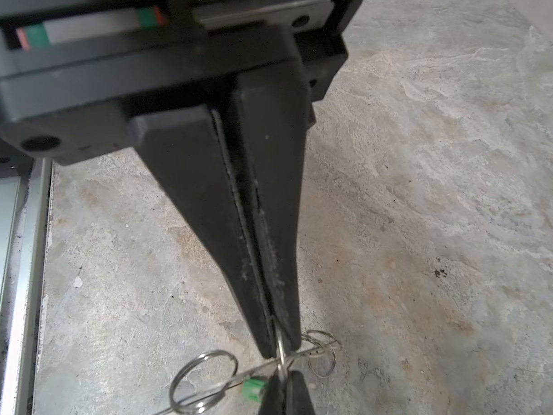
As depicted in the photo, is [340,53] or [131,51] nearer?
[131,51]

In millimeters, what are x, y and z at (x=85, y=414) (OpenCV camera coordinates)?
(-126, 128, 199)

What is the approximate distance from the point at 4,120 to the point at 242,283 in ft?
0.210

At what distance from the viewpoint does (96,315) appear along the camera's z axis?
230 millimetres

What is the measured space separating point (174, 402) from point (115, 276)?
0.102 m

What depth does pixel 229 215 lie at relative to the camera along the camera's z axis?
82mm

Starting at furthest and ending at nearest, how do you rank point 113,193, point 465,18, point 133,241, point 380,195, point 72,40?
point 465,18 > point 380,195 > point 113,193 > point 133,241 > point 72,40

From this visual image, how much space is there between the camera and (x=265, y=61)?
0.249ft

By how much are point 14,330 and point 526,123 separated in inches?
22.20

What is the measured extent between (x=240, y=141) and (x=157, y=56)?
0.085 feet

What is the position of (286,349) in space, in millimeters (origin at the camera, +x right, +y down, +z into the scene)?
(3, 43, 97)

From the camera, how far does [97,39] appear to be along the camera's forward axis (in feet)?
0.225

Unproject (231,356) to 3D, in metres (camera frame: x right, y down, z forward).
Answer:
(-0.033, 0.103, 0.224)

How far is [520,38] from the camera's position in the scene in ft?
1.602

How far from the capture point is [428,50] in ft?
1.472

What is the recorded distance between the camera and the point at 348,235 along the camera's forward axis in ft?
0.931

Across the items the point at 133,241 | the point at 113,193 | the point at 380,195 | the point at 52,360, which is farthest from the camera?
the point at 380,195

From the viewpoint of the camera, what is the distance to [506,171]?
34.4 centimetres

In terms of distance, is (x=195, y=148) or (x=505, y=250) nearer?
(x=195, y=148)

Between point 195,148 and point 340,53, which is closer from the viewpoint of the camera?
point 195,148

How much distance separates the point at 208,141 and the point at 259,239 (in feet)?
0.095

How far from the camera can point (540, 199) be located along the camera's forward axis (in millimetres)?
329

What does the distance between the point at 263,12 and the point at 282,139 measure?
3.3 centimetres
